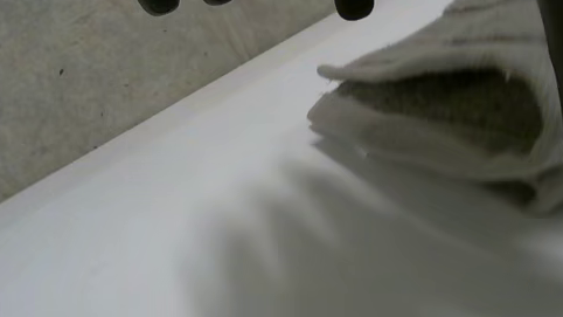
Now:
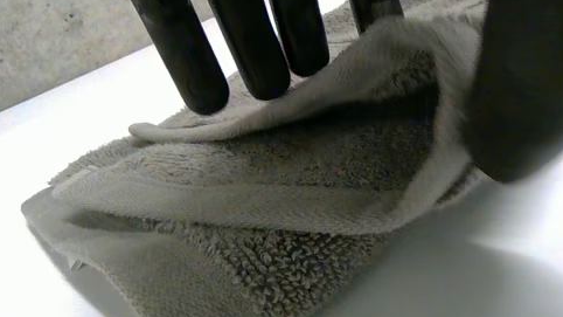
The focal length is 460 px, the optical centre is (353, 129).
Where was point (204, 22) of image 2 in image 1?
out of view
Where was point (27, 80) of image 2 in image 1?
[309, 9]
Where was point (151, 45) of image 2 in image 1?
out of view
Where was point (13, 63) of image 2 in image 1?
out of view
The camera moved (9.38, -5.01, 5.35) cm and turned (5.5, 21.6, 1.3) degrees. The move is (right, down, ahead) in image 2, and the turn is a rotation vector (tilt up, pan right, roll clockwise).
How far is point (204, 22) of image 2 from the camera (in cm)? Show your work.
Match in image 1: out of view, so can't triangulate
Estimated depth ≈ 76.8 cm
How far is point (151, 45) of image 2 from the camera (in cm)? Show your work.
Match in image 1: out of view, so can't triangulate
Estimated depth ≈ 70.7 cm
